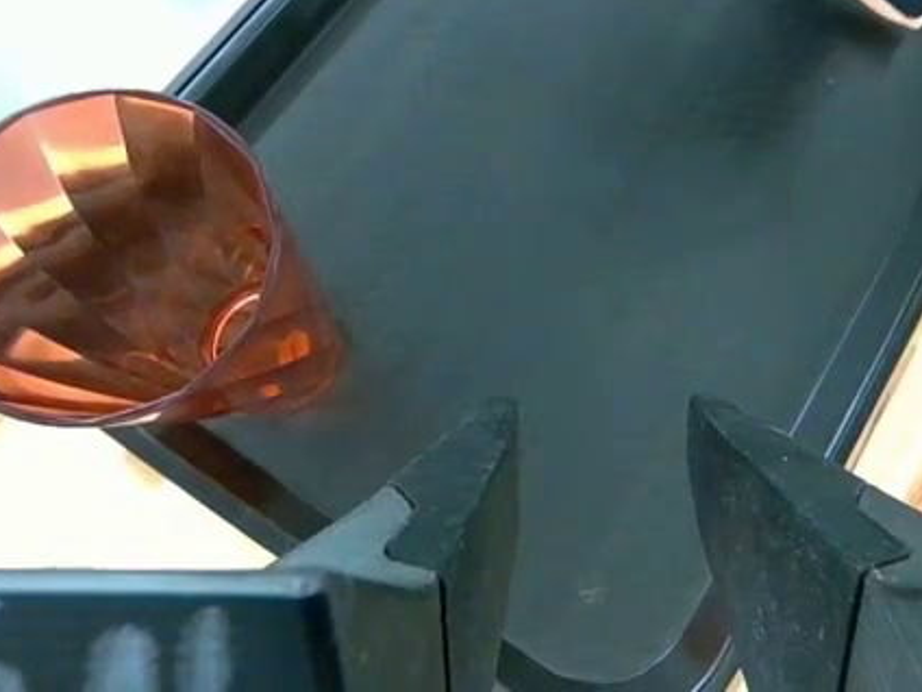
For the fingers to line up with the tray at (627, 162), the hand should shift 3cm right.
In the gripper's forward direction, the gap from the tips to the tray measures 28cm.
